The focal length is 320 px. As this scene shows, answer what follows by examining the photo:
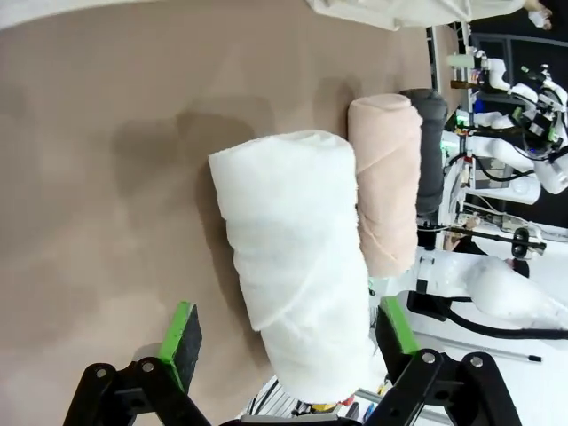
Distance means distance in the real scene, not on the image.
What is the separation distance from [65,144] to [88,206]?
3.1 centimetres

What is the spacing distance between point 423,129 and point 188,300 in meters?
0.402

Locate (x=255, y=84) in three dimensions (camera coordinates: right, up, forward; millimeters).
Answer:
(-19, 91, 207)

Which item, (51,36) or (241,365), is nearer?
(51,36)

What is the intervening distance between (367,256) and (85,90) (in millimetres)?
336

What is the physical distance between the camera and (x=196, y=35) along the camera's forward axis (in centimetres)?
16.1

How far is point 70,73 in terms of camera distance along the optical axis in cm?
10.9

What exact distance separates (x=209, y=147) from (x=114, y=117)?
6.2cm

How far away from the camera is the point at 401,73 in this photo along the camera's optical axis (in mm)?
471

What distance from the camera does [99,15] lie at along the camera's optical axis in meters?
0.112

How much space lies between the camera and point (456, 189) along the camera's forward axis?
2005mm

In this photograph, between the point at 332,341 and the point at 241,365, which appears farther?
the point at 241,365

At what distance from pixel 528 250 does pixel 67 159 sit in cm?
189.4

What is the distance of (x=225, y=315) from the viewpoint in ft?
0.703

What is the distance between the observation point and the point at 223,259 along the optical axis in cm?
20.6

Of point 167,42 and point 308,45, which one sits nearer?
point 167,42

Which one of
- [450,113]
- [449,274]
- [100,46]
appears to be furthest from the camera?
[450,113]

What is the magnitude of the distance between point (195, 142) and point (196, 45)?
57 millimetres

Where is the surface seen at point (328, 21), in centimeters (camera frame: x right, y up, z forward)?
(4.4, 19.2, 27.2)

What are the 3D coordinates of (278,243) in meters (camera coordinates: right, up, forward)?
(-0.003, -0.013, 0.163)

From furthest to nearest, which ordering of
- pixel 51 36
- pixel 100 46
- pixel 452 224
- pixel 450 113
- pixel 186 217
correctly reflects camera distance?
pixel 452 224, pixel 450 113, pixel 186 217, pixel 100 46, pixel 51 36

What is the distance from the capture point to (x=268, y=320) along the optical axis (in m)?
0.191

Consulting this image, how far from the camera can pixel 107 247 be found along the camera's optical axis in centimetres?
13.9
